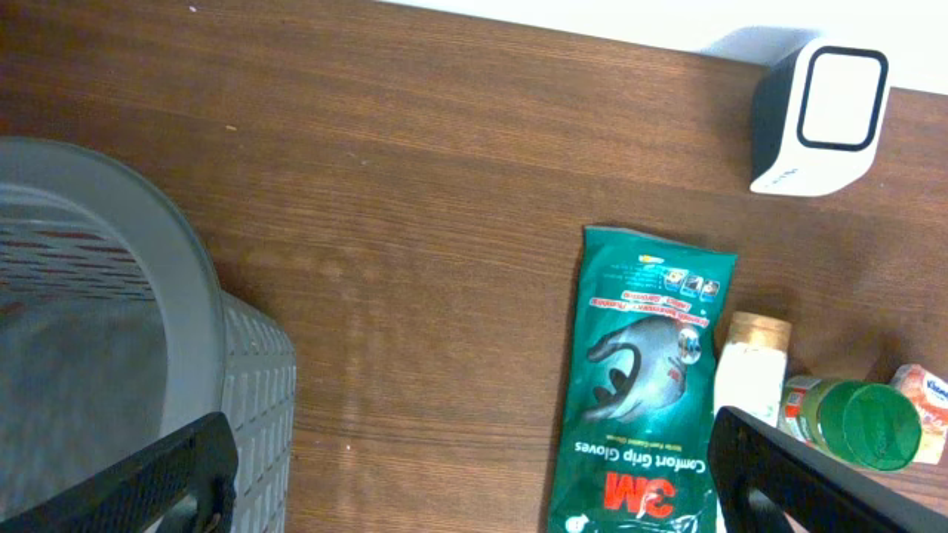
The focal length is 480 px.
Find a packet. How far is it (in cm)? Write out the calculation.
Pixel: (633, 483)
Opposite edges: (571, 378), (711, 391)
Apparent span = sqrt((711 - 571)^2 + (391 - 378)^2) = 141 px
True span ≈ 12.4 cm
Distance = focal length * true span / apparent span = 480 * 12.4 / 141 = 42.2 cm
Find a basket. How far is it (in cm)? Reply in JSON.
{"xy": [137, 350], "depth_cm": 39.6}
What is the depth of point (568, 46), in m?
0.490
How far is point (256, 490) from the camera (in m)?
0.270
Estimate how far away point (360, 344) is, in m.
0.427
